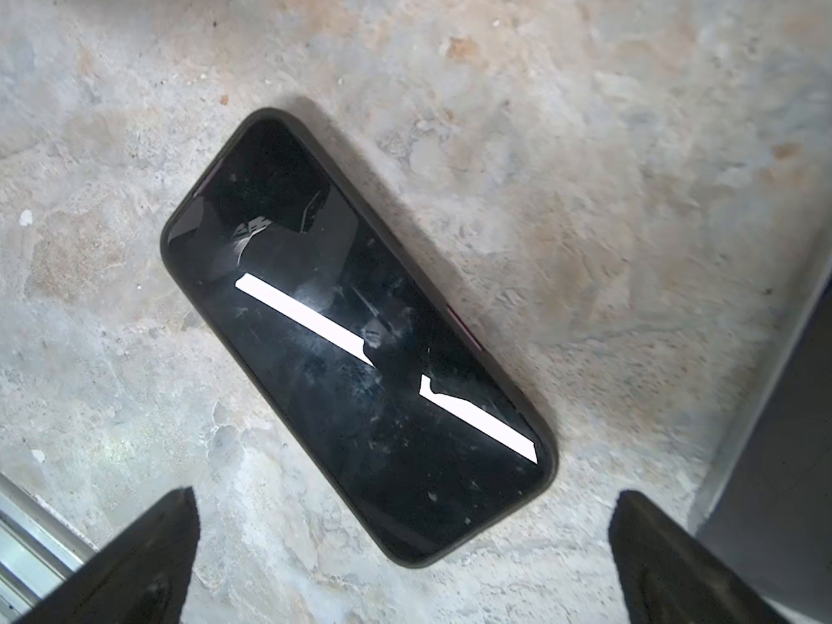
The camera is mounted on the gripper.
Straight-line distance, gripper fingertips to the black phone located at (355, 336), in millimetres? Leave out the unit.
62
